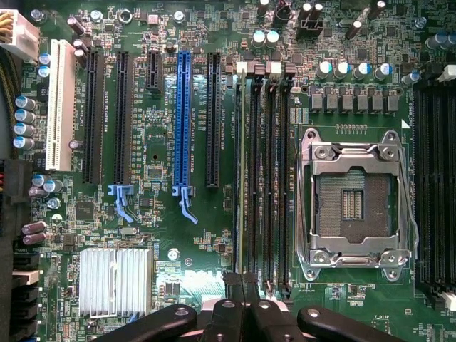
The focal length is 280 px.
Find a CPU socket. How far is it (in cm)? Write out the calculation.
Location: (355, 217)
Edge pixels: (355, 267), (357, 143)
Size in pixels = √((357 − 355)² + (267 − 143)²) = 124 px
Physical size ≈ 8.3 cm
Depth = focal length × physical size ÷ size in pixels = 280 × 8.3 ÷ 124 = 18.7 cm
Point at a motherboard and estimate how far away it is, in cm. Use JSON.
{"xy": [201, 140], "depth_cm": 19.3}
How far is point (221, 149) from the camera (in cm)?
19.3
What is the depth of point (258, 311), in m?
0.094
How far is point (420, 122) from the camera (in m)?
0.191
